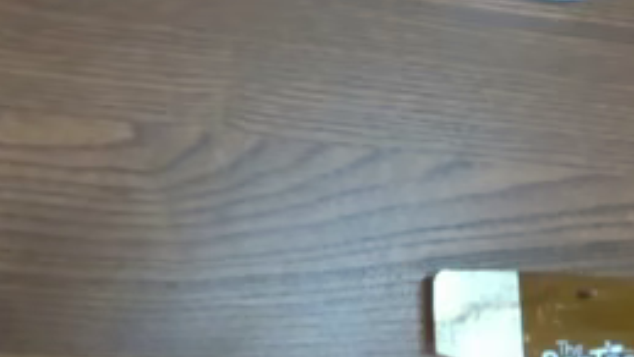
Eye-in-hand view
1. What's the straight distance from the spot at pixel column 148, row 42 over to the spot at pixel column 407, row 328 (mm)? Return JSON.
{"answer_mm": 209}
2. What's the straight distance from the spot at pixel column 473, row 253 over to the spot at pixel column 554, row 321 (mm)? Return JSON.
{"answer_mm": 62}
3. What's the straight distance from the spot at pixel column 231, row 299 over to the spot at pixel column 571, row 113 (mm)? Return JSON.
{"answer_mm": 227}
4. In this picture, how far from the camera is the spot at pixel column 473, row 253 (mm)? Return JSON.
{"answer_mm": 441}
